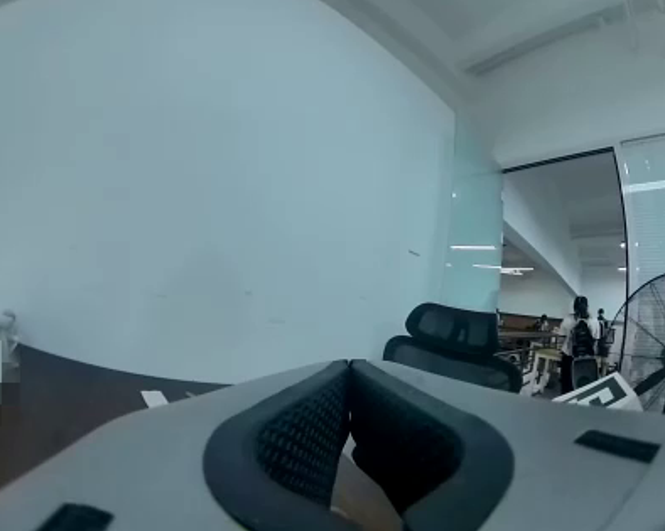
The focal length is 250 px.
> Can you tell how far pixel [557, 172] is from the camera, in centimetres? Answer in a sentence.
The distance from the camera to pixel [557, 172] is 260.3 cm.
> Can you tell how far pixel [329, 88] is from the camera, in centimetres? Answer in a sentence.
The distance from the camera to pixel [329, 88] is 107.6 cm.
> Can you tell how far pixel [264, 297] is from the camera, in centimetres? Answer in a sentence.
The distance from the camera to pixel [264, 297] is 94.2 cm.
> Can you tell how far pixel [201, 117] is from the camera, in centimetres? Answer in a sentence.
The distance from the camera to pixel [201, 117] is 78.8 cm.
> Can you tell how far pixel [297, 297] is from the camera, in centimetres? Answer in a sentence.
The distance from the camera to pixel [297, 297] is 101.7 cm.
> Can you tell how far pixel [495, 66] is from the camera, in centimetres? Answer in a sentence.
The distance from the camera to pixel [495, 66] is 217.0 cm.
